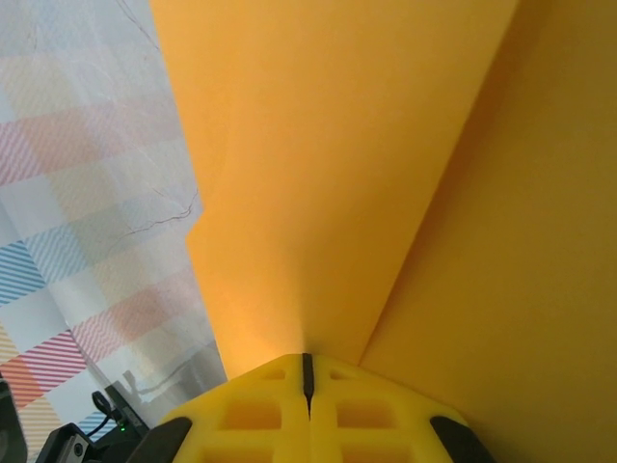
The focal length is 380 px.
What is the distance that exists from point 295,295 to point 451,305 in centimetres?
3.7

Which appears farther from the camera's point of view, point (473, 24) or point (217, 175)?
point (217, 175)

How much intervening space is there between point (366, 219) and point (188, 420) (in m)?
0.044

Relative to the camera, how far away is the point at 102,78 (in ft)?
0.377

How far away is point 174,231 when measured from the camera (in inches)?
4.90

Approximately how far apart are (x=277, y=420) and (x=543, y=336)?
0.047 m

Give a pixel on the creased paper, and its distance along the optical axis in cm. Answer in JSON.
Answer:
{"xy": [328, 174], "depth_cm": 6.4}

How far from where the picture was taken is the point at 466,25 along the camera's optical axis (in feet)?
0.134

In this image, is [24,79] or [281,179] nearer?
[281,179]

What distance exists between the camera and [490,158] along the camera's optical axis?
0.046 metres

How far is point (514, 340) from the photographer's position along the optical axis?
0.177 feet

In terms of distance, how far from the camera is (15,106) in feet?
0.704

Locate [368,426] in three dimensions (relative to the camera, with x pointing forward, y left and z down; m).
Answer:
(0.071, -0.012, 0.037)

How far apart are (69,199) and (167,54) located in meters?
0.171

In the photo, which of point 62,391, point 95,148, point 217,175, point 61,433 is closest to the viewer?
point 217,175

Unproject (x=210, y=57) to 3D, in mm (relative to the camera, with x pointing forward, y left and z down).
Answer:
(72, 18, -34)

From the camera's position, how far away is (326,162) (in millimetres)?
63

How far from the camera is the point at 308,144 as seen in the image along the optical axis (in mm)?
64
